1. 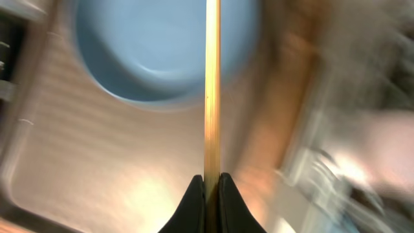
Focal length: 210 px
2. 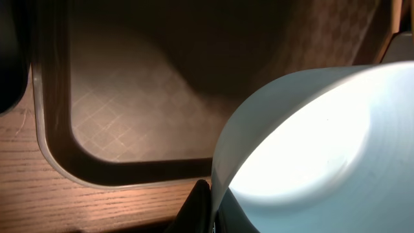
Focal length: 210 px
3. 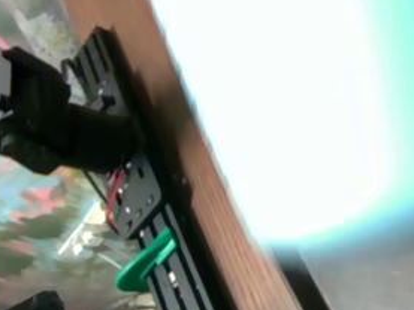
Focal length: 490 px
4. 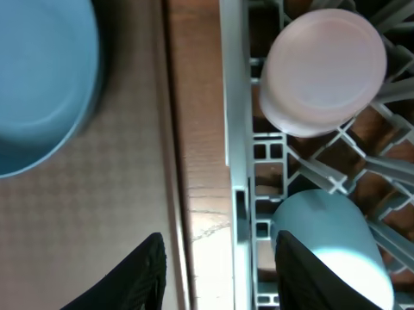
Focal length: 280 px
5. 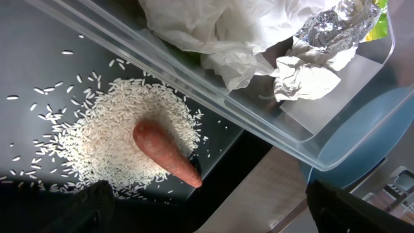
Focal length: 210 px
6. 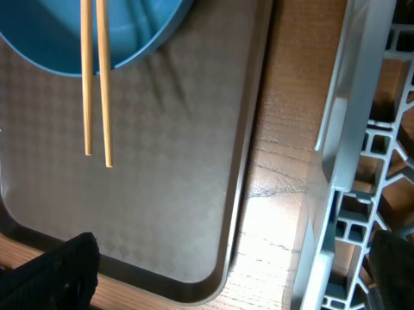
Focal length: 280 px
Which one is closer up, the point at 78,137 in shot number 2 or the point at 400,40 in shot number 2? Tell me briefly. It's the point at 78,137 in shot number 2.
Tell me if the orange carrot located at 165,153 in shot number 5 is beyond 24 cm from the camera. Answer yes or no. No
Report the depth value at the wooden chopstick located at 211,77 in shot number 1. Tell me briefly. Approximately 9.3 cm.
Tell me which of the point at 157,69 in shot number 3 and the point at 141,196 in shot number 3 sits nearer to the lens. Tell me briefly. the point at 141,196 in shot number 3
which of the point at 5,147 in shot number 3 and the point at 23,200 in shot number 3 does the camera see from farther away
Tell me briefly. The point at 23,200 in shot number 3 is more distant.
